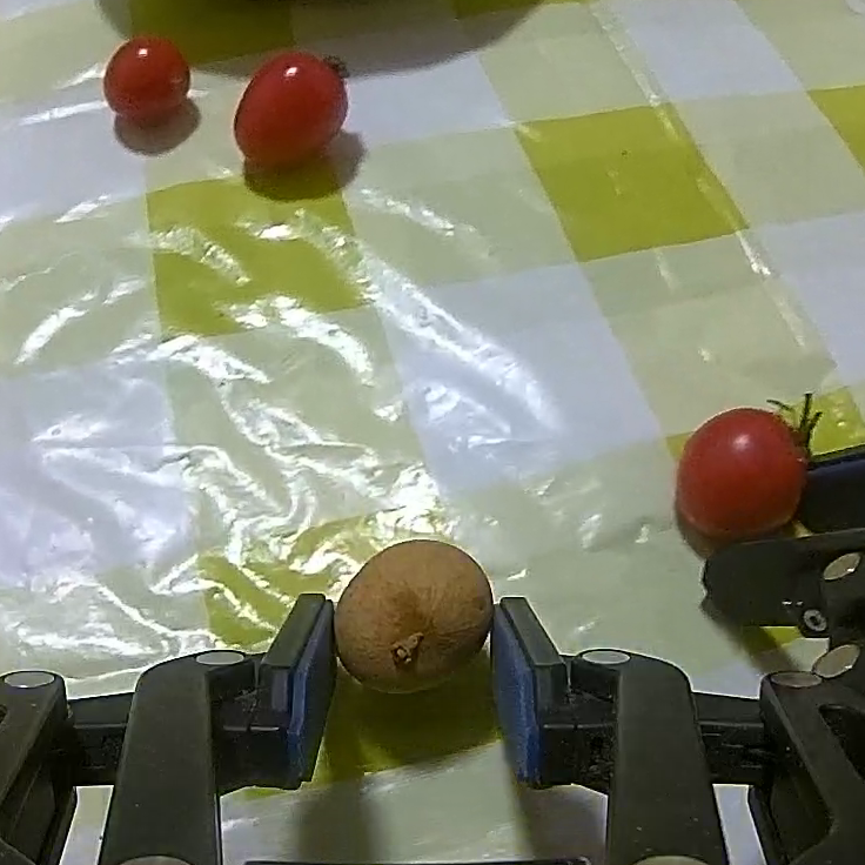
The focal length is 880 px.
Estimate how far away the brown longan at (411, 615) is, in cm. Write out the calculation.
Physical size ≈ 2.4 cm
Opposite edges: (377, 555), (446, 677)
Size in the image = √((446 - 377)² + (677 - 555)²) = 140 px
Distance from the camera = focal length · physical size / size in the image = 880 · 2.4 / 140 = 15.1 cm
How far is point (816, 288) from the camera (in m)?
0.227
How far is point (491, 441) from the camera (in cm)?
20.1
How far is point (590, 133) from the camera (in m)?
0.254
